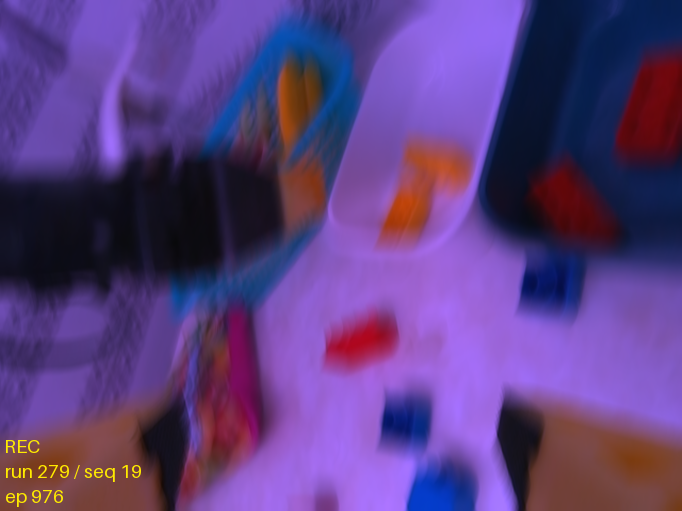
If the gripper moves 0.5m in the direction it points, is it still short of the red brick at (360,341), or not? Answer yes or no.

No.

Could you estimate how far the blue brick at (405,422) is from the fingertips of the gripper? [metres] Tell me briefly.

Measured from the fingertips, the blue brick at (405,422) is 0.246m away.

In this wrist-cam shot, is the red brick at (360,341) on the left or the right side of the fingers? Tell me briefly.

With the gripper as reference, the red brick at (360,341) sits to the right.

